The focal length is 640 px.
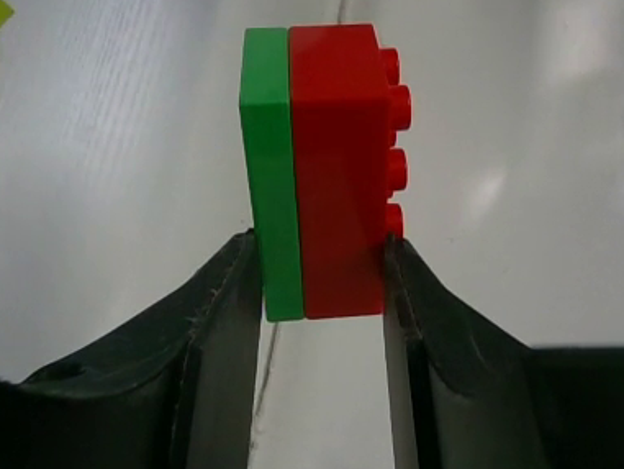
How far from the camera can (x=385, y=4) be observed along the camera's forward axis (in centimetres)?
43.3

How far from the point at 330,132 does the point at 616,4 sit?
0.71 meters

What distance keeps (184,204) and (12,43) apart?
0.366 feet

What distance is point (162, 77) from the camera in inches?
12.96

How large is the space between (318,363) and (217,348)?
12.66 inches

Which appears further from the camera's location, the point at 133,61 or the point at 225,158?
the point at 225,158

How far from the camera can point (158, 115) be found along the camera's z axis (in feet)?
1.08

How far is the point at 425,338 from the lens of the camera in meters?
0.09

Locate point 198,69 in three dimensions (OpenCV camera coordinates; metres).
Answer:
(-0.061, -0.089, 0.343)

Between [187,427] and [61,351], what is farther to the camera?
[61,351]

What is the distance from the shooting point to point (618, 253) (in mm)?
709

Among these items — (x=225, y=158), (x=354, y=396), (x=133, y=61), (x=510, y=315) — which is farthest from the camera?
(x=510, y=315)

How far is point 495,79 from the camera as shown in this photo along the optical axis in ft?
1.74

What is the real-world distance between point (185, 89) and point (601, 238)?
0.52m

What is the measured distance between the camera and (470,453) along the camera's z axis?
52mm

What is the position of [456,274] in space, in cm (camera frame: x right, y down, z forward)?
(11.3, 3.1, 50.0)

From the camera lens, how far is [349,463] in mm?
431

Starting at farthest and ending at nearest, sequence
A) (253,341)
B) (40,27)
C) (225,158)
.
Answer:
(225,158) > (40,27) > (253,341)

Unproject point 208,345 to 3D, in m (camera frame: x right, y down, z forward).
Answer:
(-0.014, 0.015, 0.090)

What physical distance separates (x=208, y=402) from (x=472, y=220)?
45.1 cm

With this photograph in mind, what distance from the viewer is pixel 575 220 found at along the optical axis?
63.7 centimetres

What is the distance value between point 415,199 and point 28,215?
0.27 m

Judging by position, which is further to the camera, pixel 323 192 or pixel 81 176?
pixel 81 176
